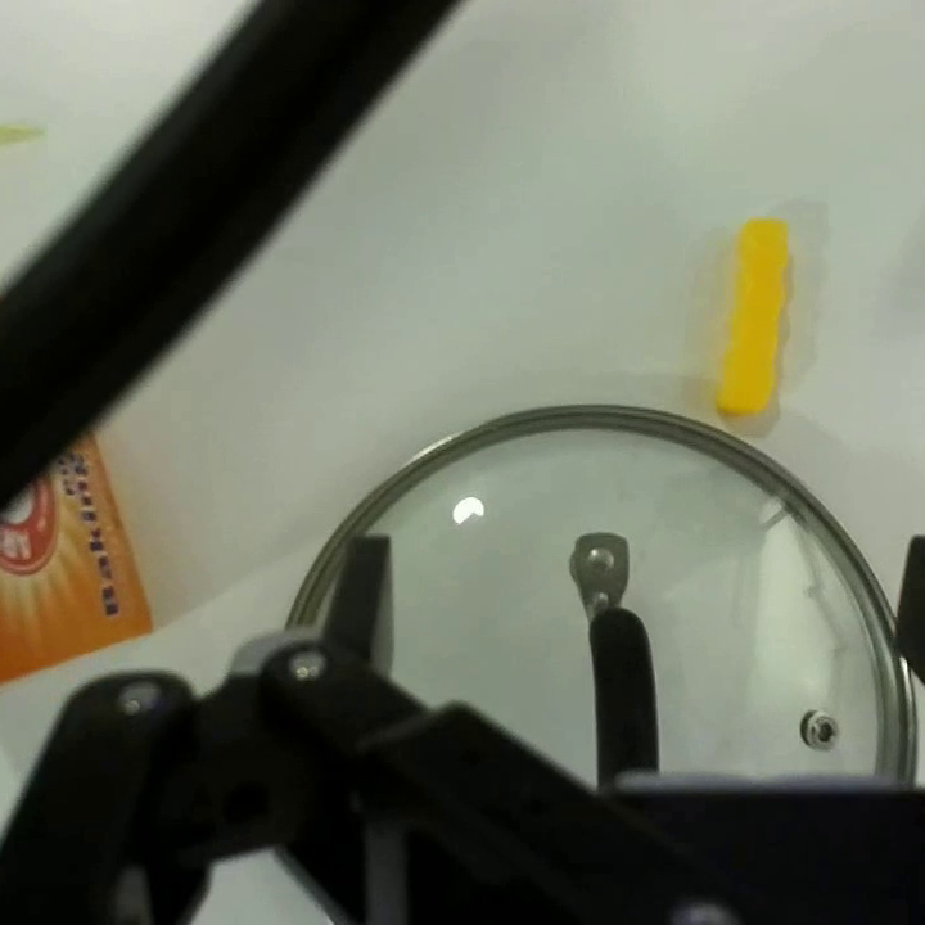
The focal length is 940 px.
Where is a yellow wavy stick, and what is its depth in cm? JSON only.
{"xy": [754, 323], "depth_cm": 25.9}
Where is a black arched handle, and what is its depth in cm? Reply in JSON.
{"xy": [622, 689], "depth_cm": 19.7}
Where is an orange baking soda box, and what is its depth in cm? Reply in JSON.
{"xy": [49, 564], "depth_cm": 20.4}
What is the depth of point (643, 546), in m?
0.261
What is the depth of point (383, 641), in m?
0.137
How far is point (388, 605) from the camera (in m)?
0.141
